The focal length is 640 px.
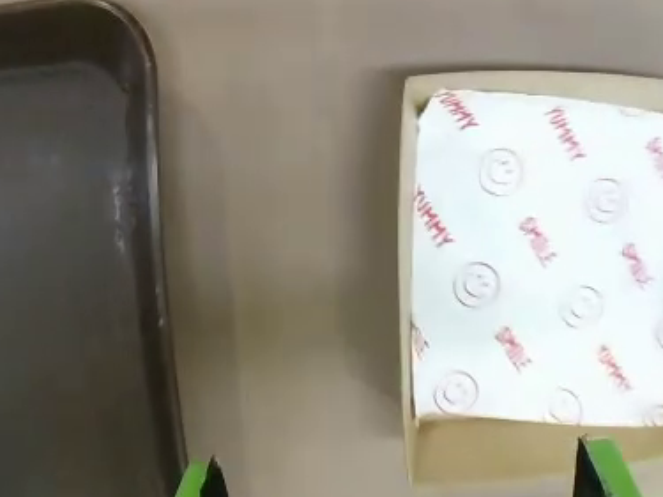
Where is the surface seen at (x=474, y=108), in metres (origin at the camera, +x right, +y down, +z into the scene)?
(0.052, -0.052, 0.228)

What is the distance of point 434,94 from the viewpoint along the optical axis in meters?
0.224

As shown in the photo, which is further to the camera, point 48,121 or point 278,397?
point 278,397

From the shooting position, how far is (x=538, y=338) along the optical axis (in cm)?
24.7

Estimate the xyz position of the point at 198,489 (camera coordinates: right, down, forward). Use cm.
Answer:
(-2.8, 4.8, 12.1)

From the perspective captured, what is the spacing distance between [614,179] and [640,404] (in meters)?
0.102

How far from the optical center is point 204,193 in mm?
234

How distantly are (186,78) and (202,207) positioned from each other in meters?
0.048

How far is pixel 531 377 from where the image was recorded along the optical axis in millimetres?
251

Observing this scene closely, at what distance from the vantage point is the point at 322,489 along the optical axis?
258 mm

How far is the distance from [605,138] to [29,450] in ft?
0.883

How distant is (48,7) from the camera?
19.4 centimetres

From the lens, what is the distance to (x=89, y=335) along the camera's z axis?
236 millimetres

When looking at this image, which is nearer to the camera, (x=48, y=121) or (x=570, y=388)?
(x=48, y=121)

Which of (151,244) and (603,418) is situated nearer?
(151,244)

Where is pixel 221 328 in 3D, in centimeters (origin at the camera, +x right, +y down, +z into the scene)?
(-4.2, 3.0, 24.3)

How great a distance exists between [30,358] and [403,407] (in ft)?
0.489

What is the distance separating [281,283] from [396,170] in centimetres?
6.0

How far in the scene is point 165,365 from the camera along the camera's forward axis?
0.763 ft

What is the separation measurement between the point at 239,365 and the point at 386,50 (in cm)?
13.2

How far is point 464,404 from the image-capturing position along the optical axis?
25.0 centimetres
